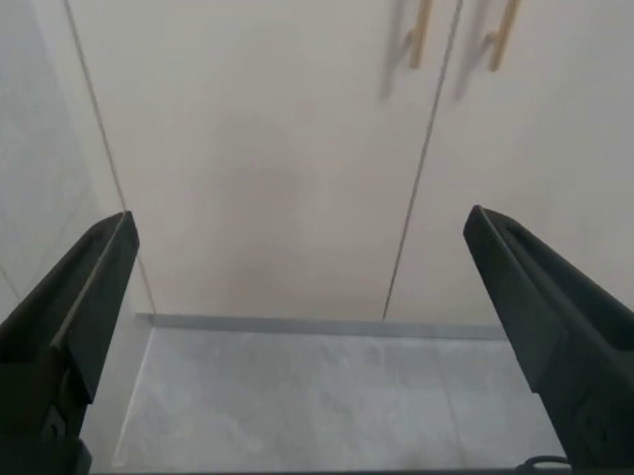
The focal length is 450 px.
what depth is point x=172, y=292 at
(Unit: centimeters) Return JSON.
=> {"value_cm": 66.8}
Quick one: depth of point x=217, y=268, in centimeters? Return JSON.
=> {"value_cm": 61.8}
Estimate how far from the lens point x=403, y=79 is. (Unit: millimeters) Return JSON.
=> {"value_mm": 425}
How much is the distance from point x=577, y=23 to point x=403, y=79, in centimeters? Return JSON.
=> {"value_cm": 14.4}
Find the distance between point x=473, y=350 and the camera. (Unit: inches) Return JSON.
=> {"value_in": 32.2}
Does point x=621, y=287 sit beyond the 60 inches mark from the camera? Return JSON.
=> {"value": false}
